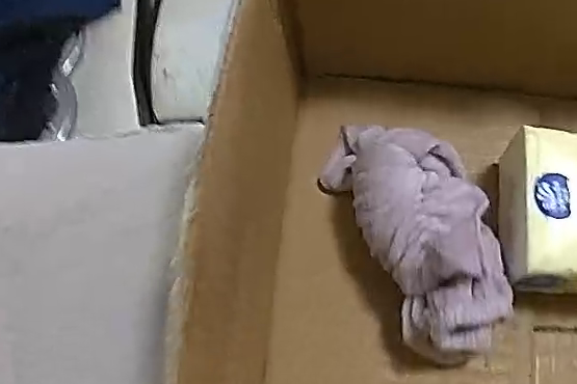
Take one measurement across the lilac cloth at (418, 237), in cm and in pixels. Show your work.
Actual size ~ 5.0 cm
Opposite edges: (377, 260), (488, 200)
Size in the image = sqrt((488 - 377)**2 + (260 - 200)**2) = 126 px
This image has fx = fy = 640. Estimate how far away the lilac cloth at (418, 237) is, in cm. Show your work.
Distance from the camera = focal length * actual size / size in the image = 640 * 5.0 / 126 = 25.4 cm
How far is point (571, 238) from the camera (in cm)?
24.5
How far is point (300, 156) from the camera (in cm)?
30.1
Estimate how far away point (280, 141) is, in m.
0.28
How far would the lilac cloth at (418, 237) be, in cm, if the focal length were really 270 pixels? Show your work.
Distance from the camera = focal length * actual size / size in the image = 270 * 5.0 / 126 = 10.7 cm
